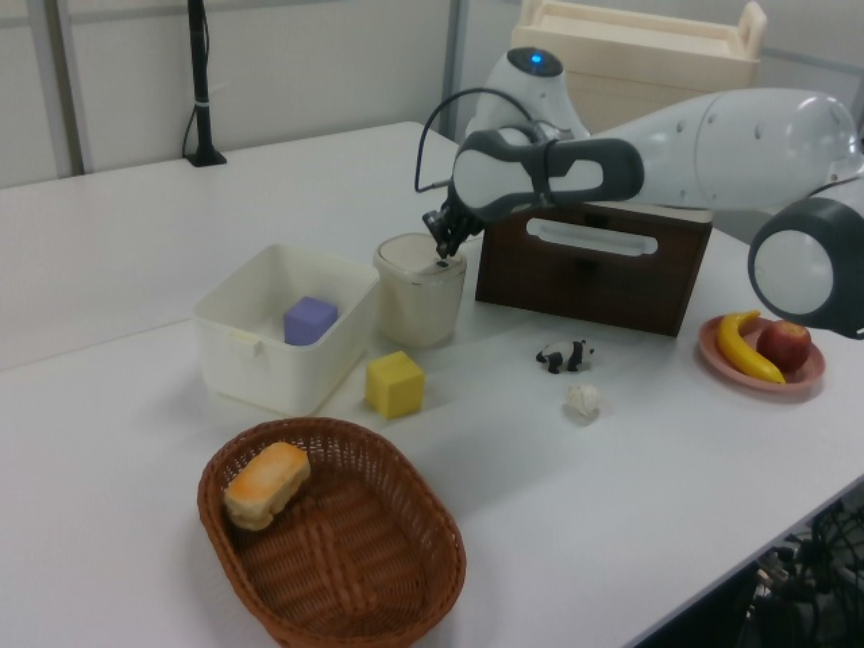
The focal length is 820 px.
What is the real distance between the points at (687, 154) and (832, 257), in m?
0.184
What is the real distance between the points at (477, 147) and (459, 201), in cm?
20.7
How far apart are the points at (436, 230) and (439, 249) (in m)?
0.073
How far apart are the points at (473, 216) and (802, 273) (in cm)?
60.2
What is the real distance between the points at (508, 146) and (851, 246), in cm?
38.3
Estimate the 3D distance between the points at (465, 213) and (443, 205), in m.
0.033
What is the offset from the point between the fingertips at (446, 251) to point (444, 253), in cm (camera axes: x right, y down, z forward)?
-0.2, 0.4, -2.1
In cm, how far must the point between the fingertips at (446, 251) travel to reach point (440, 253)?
2.2
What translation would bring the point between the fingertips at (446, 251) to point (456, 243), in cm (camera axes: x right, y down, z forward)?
1.6, -1.0, -1.9
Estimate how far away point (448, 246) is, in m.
1.213
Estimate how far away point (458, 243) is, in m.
1.225
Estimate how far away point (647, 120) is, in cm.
78.8
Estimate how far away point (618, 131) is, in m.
0.797
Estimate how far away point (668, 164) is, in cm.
76.7
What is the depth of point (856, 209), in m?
0.633
